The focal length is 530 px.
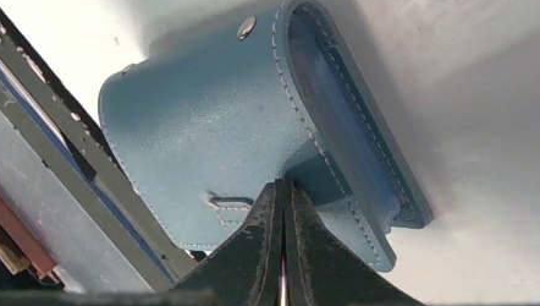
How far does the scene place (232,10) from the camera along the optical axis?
0.494 feet

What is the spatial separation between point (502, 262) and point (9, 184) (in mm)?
560

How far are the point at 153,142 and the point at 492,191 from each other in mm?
104

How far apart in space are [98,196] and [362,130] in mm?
259

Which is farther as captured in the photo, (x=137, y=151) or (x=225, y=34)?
(x=137, y=151)

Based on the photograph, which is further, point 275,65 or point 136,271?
point 136,271

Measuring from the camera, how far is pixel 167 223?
202mm

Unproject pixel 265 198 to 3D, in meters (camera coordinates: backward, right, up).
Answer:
(-0.128, -0.001, -0.011)

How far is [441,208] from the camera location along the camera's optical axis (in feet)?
0.463

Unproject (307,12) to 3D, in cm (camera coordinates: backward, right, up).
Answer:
(-12.3, 0.9, 3.3)

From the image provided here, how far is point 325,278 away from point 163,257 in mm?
279

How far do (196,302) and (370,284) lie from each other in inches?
2.05

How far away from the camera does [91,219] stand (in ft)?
1.358

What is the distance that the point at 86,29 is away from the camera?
22.5cm

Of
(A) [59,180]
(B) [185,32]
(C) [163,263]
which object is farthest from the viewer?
(A) [59,180]

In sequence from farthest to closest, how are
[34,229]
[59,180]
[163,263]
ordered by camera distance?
[34,229] > [59,180] > [163,263]

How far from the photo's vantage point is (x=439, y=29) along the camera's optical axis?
108 mm

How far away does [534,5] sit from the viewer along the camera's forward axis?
9.1 cm

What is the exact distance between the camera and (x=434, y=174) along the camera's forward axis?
0.443 ft

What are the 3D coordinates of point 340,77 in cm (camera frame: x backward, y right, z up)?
(-12.9, 1.7, 1.9)

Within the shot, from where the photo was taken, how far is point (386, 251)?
138 mm
